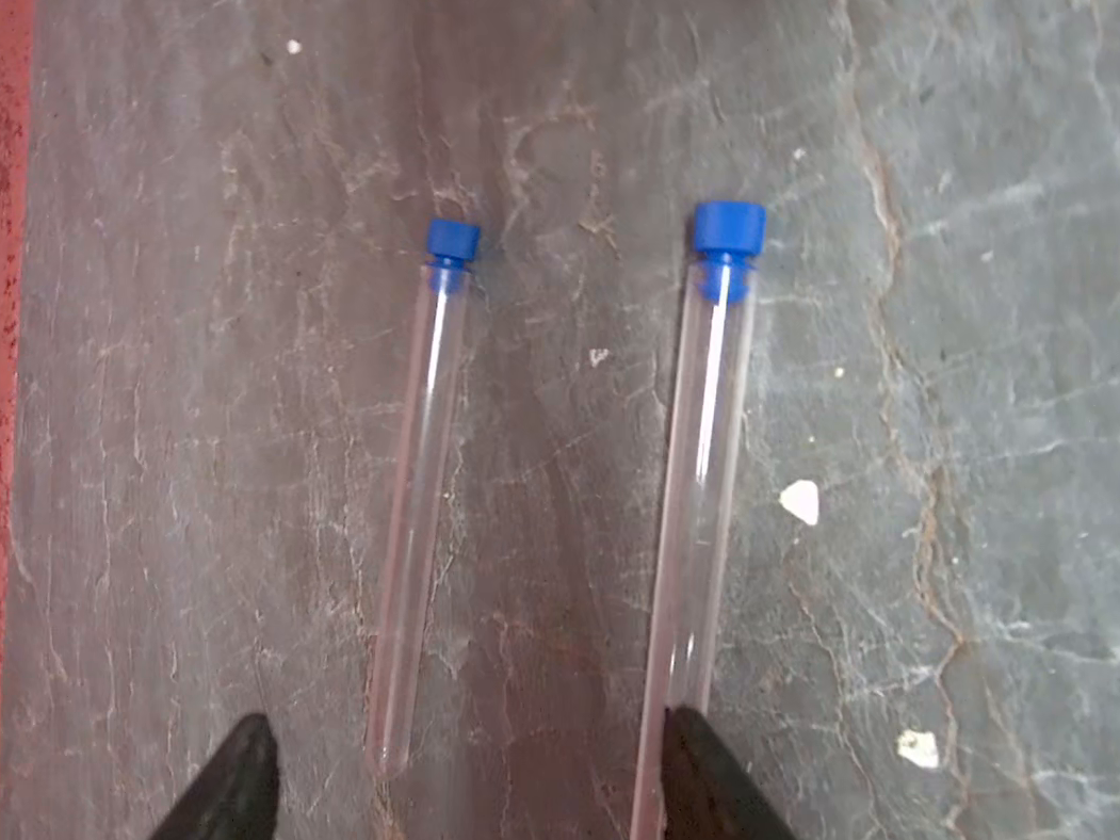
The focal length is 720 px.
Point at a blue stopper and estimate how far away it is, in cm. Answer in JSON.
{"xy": [728, 231], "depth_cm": 16.7}
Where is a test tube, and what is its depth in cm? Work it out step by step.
Position in the image: (451, 241)
Edges: (378, 777), (453, 220)
Apparent size = √((453 - 378)² + (777 - 220)²) = 562 px
Real size ≈ 17.3 cm
Depth = focal length × real size / apparent size = 720 × 17.3 / 562 = 22.2 cm
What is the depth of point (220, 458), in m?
0.311
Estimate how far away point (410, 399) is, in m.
0.240
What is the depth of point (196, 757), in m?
0.310
